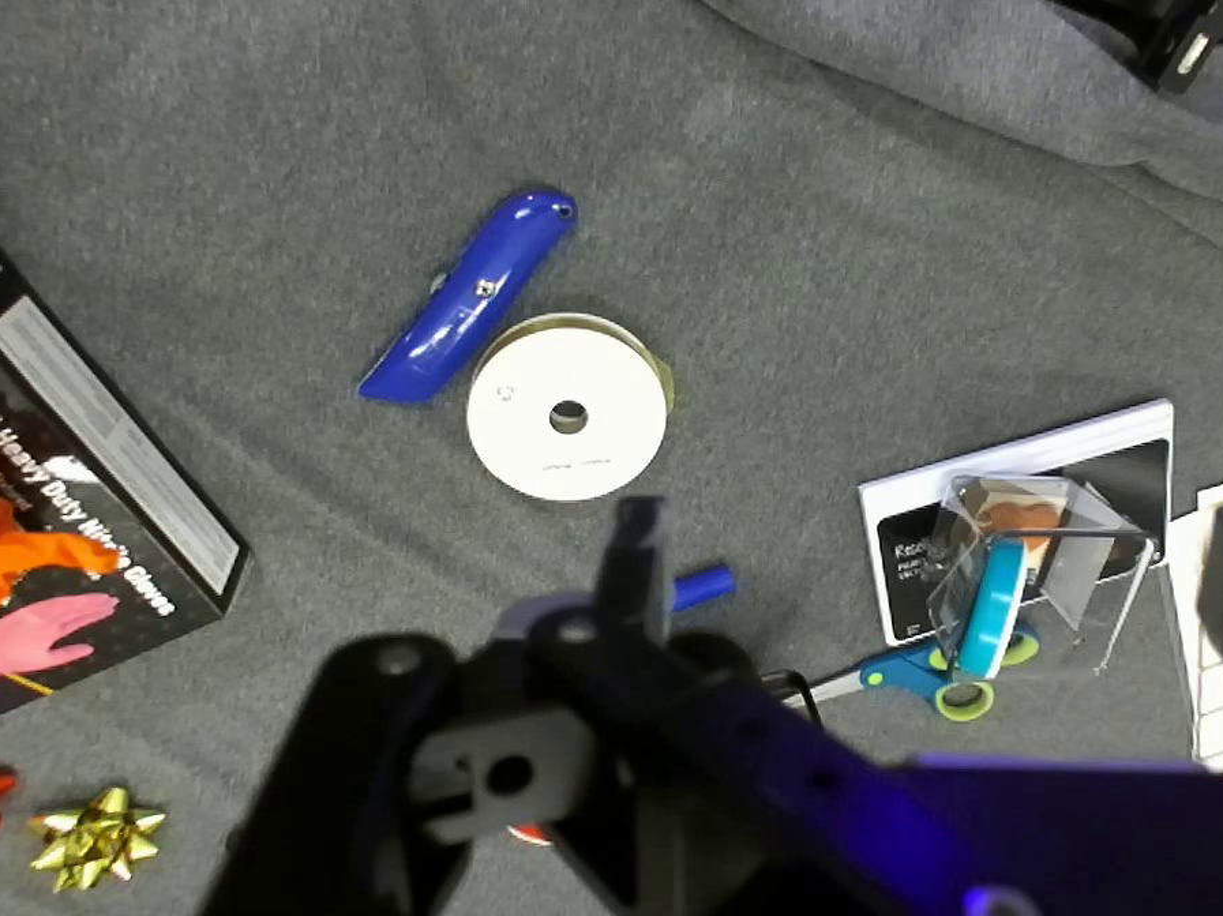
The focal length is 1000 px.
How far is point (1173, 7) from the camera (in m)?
0.492
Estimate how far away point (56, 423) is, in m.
0.429
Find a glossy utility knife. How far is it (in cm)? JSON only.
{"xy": [449, 334], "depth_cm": 49.1}
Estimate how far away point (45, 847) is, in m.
0.581
